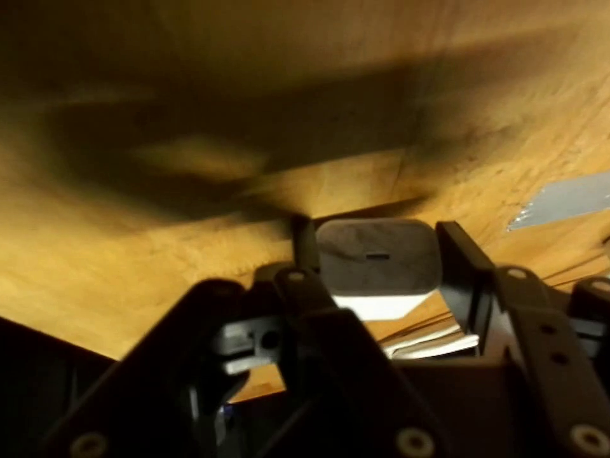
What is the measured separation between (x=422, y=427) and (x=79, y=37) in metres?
0.08

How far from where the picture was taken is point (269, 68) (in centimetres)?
8.9

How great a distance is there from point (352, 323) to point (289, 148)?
46 mm

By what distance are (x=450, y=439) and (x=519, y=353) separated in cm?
2.5

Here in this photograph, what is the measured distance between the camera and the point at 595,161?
16.8 cm

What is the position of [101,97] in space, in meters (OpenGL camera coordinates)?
(-0.038, 0.024, -0.086)

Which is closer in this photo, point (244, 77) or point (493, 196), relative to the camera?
point (244, 77)

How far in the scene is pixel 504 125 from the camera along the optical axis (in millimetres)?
130

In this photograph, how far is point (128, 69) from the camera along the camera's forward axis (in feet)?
0.27

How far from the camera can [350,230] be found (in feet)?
0.51

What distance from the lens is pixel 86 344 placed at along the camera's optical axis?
0.22 meters

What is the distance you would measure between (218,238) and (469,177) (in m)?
0.09

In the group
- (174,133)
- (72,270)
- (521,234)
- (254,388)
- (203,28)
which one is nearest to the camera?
(203,28)

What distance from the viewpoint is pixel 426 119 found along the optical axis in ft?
0.39

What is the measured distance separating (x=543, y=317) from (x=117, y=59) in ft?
0.32

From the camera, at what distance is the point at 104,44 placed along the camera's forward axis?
76 millimetres

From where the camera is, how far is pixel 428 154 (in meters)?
0.14

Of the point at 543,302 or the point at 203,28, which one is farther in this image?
the point at 543,302

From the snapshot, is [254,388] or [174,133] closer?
[174,133]

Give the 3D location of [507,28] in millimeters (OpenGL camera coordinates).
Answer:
(41, 40, -96)

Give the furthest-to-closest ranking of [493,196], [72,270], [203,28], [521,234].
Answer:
1. [521,234]
2. [493,196]
3. [72,270]
4. [203,28]

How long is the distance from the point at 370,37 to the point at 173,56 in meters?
0.04

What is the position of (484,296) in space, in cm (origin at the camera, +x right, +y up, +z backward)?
(4.4, -1.7, -11.6)
